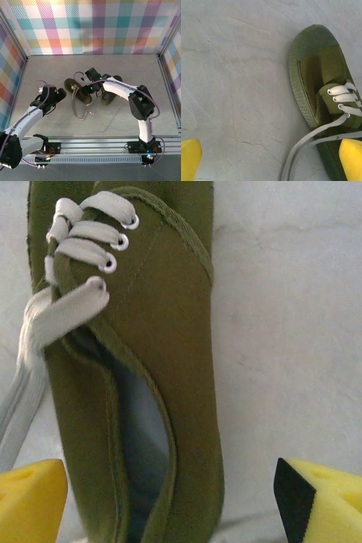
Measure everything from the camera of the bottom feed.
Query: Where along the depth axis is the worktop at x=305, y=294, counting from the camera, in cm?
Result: 16.0 cm
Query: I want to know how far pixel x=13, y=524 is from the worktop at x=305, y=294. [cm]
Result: 15.8 cm
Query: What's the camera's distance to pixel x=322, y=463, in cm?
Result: 15.5 cm
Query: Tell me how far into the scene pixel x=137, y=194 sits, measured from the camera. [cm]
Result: 12.2 cm
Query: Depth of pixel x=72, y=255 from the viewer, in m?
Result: 0.107 m
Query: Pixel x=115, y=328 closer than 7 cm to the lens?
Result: No
